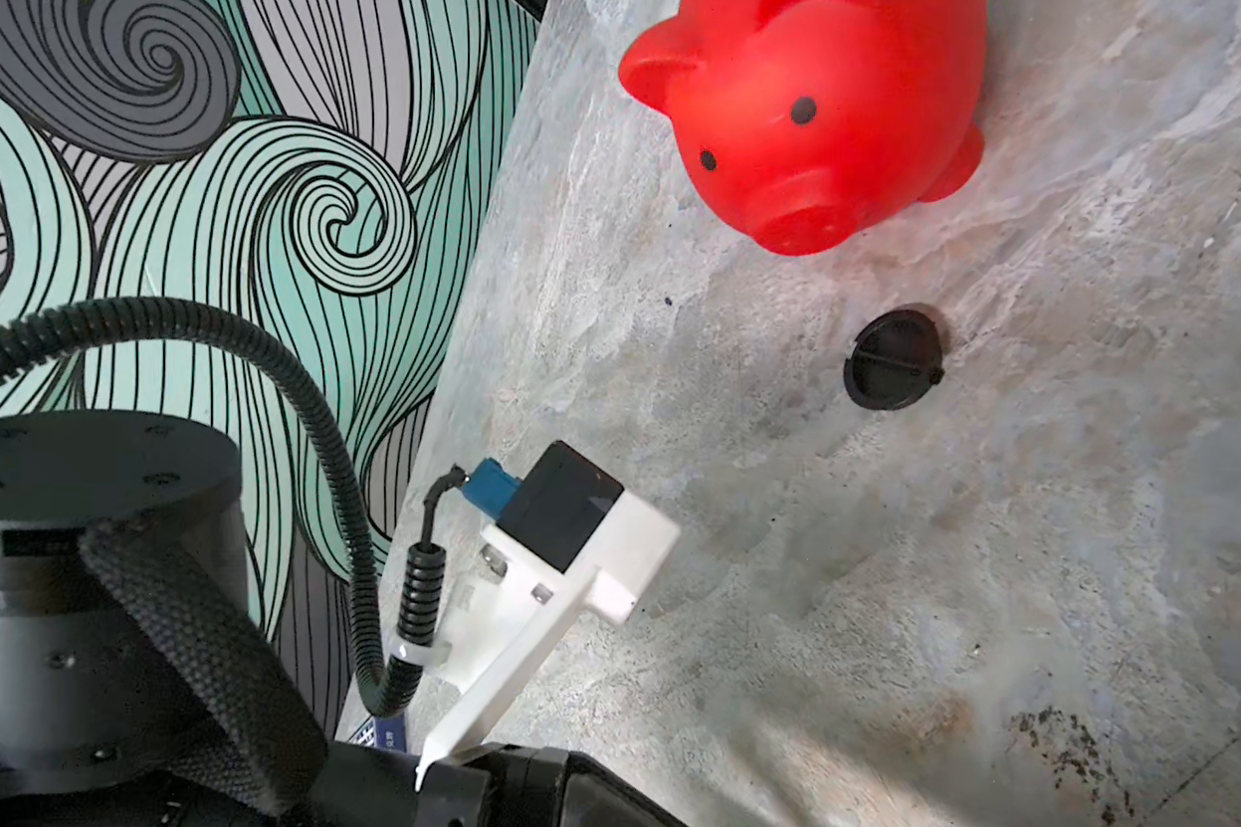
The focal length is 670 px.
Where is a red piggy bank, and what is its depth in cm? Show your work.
Position in the image: (809, 69)
Opposite edges: (621, 82), (981, 82)
Span in pixels = 981 − 621 = 360 px
Physical span ≈ 11.6 cm
Distance from the camera = focal length × physical span ÷ span in pixels = 670 × 11.6 ÷ 360 = 21.6 cm
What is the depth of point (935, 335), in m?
0.234
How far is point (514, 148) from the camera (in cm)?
54.5
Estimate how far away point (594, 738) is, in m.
0.305
